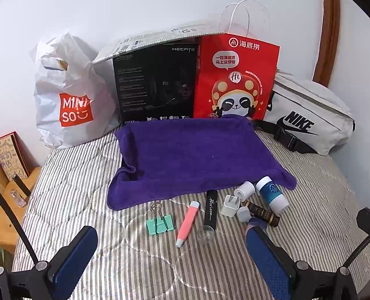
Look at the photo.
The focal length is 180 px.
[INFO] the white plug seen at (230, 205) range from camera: 11.0 inches
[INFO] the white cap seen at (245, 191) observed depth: 12.0 inches
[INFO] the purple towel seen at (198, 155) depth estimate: 16.0 inches
